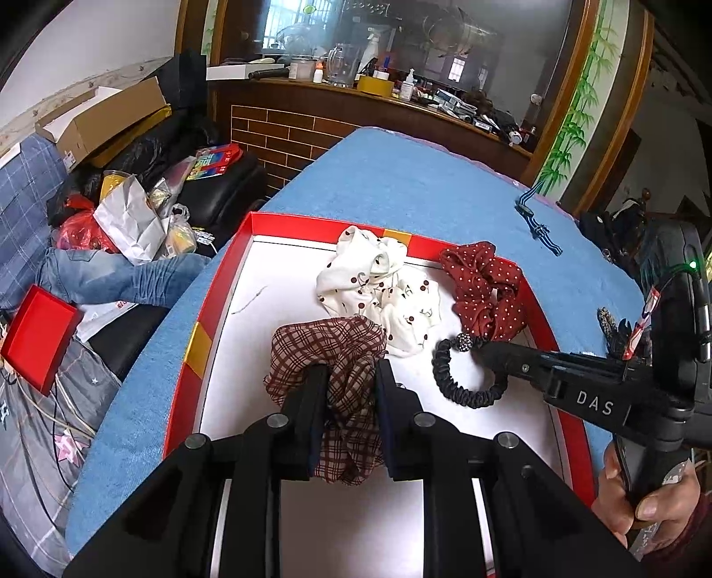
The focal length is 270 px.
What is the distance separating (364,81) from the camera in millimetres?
613

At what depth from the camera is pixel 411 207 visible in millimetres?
336

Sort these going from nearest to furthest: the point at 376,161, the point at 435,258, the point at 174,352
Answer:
the point at 174,352, the point at 435,258, the point at 376,161

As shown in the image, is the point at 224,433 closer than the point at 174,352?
Yes

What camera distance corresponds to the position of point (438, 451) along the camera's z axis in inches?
2.52

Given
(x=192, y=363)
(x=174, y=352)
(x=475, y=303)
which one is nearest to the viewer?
(x=192, y=363)

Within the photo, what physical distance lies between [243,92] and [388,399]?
110.4cm

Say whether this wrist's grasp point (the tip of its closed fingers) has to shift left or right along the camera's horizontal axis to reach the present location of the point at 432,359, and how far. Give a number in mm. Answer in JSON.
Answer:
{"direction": "right", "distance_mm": 54}

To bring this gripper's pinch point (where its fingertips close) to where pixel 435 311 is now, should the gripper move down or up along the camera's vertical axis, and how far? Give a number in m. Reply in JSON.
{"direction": "up", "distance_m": 0.026}

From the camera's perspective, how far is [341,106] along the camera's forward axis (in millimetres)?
686

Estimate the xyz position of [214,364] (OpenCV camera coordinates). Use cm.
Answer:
(-8.3, 4.0, 14.4)

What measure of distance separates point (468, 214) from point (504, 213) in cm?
11.3

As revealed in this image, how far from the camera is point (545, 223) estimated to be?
1.523ft

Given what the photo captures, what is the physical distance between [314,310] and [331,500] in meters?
0.12

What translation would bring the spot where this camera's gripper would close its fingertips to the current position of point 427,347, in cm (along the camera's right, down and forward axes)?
(5.2, 0.0, 5.4)

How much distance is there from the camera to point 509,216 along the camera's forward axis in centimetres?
41.5

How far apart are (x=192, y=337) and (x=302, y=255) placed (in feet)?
0.39

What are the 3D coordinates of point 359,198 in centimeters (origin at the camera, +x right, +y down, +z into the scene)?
(0.7, -12.3, 32.4)

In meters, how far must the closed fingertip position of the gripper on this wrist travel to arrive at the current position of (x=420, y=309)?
0.07

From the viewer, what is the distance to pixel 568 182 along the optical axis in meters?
0.76

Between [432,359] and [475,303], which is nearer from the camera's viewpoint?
[432,359]

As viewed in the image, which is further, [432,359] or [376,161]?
[376,161]

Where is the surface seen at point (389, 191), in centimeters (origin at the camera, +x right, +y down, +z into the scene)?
(4.8, -14.6, 35.4)

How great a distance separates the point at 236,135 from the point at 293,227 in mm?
980

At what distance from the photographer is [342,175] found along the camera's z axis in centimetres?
36.0

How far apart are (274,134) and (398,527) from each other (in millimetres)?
1055

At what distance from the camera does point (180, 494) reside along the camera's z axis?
4.4cm
